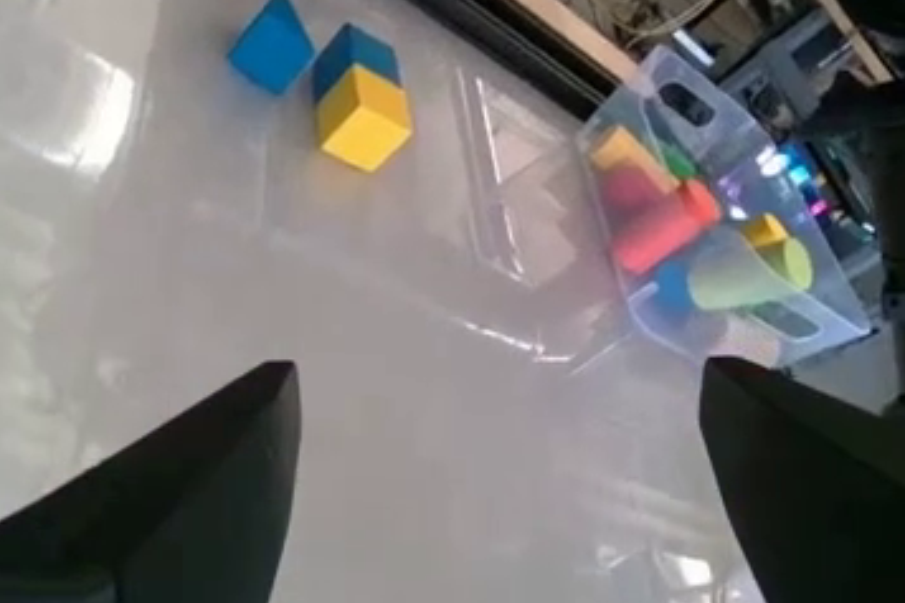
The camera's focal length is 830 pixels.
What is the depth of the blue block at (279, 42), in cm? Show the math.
True span ~ 3.5 cm
Edge pixels: (250, 80), (298, 18)
Apparent span = sqrt((298 - 250)**2 + (80 - 18)**2) = 78 px
Depth = focal length * true span / apparent span = 830 * 3.5 / 78 = 37.2 cm
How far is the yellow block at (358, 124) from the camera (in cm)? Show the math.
True span ~ 4.2 cm
Edge pixels: (332, 153), (394, 86)
Apparent span = sqrt((394 - 332)**2 + (153 - 86)**2) = 91 px
Depth = focal length * true span / apparent span = 830 * 4.2 / 91 = 38.3 cm
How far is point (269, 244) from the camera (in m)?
0.311
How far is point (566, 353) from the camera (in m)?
0.409
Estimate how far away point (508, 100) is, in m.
0.541
